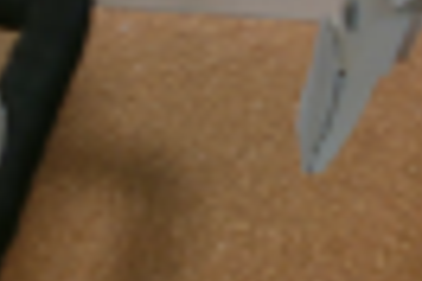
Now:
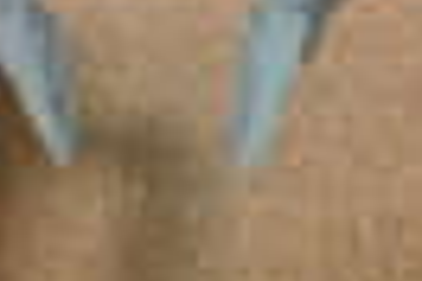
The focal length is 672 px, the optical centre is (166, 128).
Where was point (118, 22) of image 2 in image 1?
[125, 57]
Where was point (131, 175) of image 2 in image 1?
[131, 194]
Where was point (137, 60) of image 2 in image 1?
[140, 93]
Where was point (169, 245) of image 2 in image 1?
[160, 256]
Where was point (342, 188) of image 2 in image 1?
[303, 217]
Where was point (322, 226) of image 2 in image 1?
[285, 248]
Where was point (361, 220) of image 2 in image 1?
[316, 245]
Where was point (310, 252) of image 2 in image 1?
[273, 269]
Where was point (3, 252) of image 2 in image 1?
[23, 253]
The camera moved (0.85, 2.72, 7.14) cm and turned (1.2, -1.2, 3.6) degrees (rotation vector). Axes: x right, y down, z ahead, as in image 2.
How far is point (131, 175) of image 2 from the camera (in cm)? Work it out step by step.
Same point in image 1: (131, 194)
Lens distortion: small
Without the rotation = (131, 194) rotated by (-1.2, 1.2, -3.6) degrees = (150, 210)
Parallax in y = 210 - 175 = 35 px
Pixels from centre = 210 - 128 = 82 px
Depth = (focal length × move down - pixels from centre × move ahead) / parallax = (672 × 2.72 - 82 × 7.14) / 35 = (1827.84 - 585.48) / 35 = 1242.36 / 35 = 35.5 cm
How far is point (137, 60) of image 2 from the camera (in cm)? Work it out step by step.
Same point in image 1: (140, 93)
Lens distortion: small
Without the rotation = (140, 93) rotated by (-1.2, 1.2, -3.6) degrees = (152, 108)
Parallax in y = 108 - 60 = 48 px
Pixels from centre = 108 - 128 = -20 px
Depth = (focal length × move down - pixels from centre × move ahead) / parallax = (672 × 2.72 - (-20) × 7.14) / 48 = (1827.84 - (-142.8)) / 48 = 1970.64 / 48 = 41.1 cm
